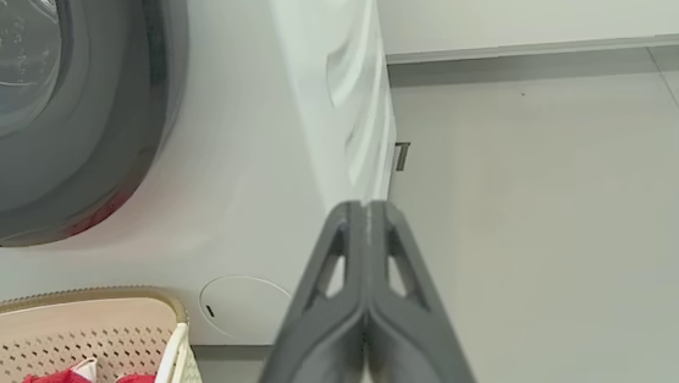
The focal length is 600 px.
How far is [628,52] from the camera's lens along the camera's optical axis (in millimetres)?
1102

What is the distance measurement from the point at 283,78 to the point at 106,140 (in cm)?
14.7

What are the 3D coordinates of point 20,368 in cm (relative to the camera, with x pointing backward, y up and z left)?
(-60.7, -18.3, 33.1)

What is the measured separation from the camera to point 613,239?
0.716 metres

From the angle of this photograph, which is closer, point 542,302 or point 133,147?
point 133,147

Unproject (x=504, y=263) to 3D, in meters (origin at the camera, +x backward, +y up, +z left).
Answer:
(-0.718, -0.087, -0.200)

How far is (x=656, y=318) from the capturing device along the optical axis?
60.8cm

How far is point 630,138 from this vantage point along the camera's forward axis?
88.1cm

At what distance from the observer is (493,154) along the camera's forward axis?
91.9cm

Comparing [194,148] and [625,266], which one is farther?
[625,266]

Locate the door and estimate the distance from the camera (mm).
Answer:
[136,17], 405 mm

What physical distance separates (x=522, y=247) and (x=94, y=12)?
54.2 centimetres

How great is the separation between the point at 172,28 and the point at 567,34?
80.6 centimetres

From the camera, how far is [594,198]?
2.576 ft

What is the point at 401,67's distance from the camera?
1.197m

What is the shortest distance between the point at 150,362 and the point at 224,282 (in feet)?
0.390

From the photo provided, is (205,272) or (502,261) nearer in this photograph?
(205,272)

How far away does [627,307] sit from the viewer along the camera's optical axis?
2.053ft
